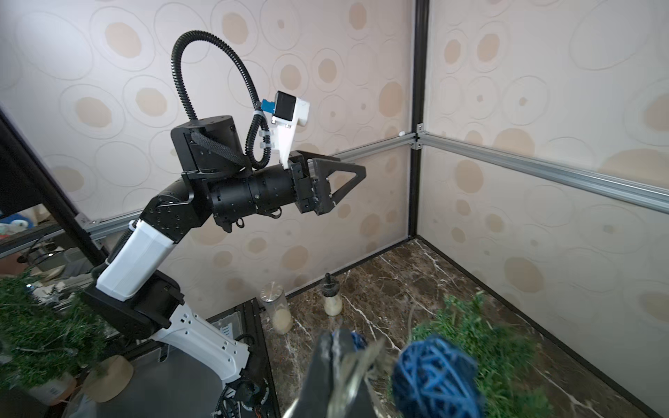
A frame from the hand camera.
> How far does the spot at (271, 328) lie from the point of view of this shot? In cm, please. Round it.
76
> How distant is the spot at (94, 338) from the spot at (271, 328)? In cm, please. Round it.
44
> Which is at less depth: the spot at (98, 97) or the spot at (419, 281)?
spot at (98, 97)
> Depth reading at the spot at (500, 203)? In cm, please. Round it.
69
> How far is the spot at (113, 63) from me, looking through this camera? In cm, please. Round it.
48
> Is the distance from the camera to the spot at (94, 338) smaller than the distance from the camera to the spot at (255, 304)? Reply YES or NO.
YES
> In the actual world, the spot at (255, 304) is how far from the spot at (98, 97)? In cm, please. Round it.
69
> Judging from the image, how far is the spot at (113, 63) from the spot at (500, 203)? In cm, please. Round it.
101
